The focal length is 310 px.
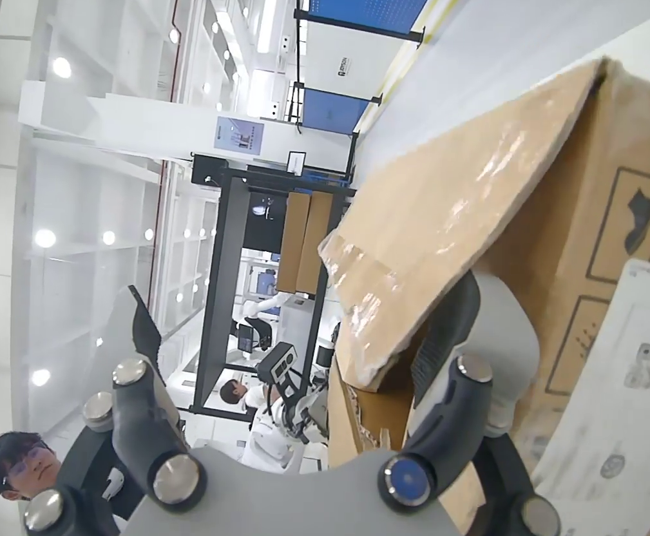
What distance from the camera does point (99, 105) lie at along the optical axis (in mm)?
3462

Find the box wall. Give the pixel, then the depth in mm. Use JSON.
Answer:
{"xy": [642, 185], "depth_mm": 91}

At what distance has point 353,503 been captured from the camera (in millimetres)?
56

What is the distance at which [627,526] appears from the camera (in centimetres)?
12.4

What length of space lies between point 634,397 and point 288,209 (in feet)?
2.712

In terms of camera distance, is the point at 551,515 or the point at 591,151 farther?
the point at 591,151

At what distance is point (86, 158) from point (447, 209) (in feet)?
16.648

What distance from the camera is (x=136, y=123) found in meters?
3.533

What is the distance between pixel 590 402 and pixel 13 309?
456.3cm

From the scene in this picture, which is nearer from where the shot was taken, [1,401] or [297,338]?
[297,338]

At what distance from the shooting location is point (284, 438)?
52.2 cm

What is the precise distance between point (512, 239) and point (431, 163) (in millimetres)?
69

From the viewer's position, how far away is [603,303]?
0.098 metres

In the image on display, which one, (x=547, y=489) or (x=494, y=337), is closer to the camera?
(x=494, y=337)

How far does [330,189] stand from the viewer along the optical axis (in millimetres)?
860

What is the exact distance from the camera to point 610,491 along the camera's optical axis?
11.8 cm

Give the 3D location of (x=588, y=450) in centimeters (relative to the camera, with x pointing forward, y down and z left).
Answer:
(11.2, 6.5, -9.3)

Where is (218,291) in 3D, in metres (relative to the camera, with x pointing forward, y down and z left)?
(0.902, 0.077, 0.312)
